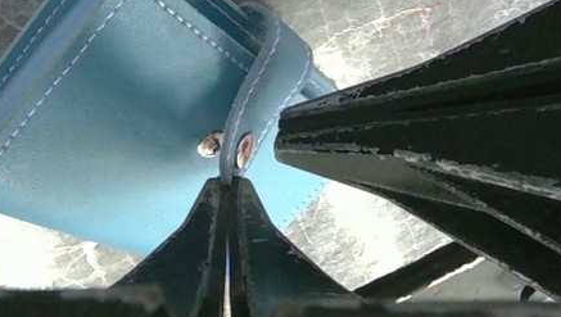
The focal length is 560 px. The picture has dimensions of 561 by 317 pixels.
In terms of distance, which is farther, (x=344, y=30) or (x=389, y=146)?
(x=344, y=30)

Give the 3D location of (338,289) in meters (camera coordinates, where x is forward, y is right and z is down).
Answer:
(0.079, 0.008, 0.018)

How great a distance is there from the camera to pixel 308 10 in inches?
6.45

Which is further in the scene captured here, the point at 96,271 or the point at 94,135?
the point at 96,271

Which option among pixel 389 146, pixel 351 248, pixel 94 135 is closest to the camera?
pixel 389 146

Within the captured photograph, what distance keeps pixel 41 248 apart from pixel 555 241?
141 millimetres

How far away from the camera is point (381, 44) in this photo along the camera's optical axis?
188 mm

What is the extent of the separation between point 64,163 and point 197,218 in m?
0.04

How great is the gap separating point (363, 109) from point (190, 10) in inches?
1.76

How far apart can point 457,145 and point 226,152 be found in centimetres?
5.9

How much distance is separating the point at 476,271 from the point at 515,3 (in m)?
0.20

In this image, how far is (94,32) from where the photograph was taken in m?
0.11

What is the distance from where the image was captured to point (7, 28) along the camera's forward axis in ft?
0.40

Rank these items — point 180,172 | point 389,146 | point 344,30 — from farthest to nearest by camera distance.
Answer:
point 344,30
point 180,172
point 389,146

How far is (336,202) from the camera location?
235 millimetres

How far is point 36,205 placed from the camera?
0.13 meters

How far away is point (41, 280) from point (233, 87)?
0.316ft

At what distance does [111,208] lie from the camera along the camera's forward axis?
0.15m

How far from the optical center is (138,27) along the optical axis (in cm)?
11.8

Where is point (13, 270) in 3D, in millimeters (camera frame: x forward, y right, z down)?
(171, -84, 35)

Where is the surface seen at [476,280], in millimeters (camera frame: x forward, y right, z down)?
(361, 121, 75)

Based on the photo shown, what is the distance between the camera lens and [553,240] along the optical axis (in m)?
0.11

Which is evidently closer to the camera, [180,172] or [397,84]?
[397,84]
